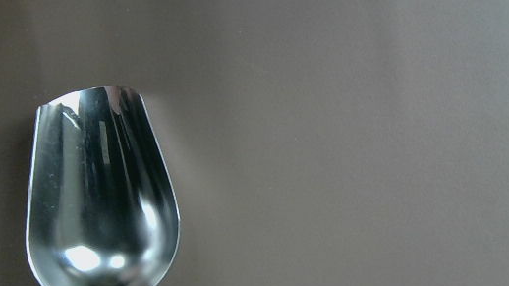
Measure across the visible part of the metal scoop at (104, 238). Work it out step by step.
Actual size ~ 9.4 cm
Opposite edges: (27, 234), (177, 242)
Apparent size = sqrt((177 - 27)**2 + (242 - 234)**2) = 150 px
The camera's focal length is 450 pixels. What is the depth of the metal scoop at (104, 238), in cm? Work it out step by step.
Depth = focal length * actual size / apparent size = 450 * 9.4 / 150 = 28.2 cm
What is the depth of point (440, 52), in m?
0.329
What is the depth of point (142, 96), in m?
0.321
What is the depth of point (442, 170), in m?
0.334
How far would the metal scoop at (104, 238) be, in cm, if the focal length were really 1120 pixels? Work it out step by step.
Depth = focal length * actual size / apparent size = 1120 * 9.4 / 150 = 70.2 cm
